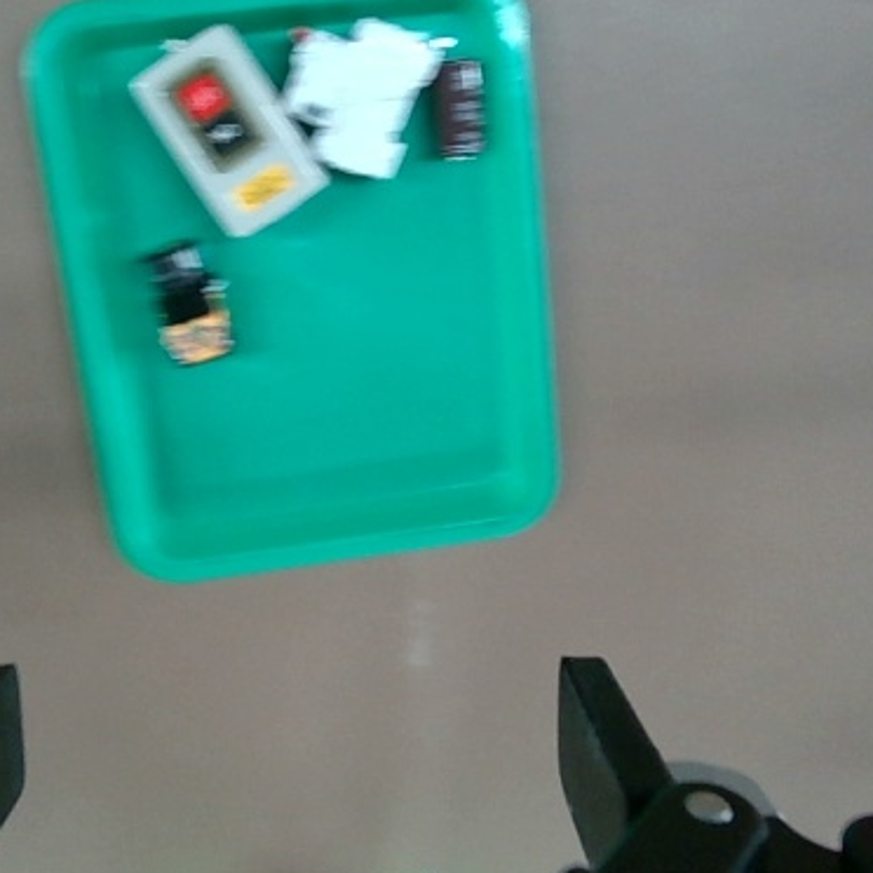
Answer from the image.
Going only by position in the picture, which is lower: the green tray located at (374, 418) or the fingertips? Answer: the fingertips
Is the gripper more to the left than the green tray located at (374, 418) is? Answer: yep
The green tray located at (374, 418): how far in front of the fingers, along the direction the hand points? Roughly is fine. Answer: around 0.39 metres
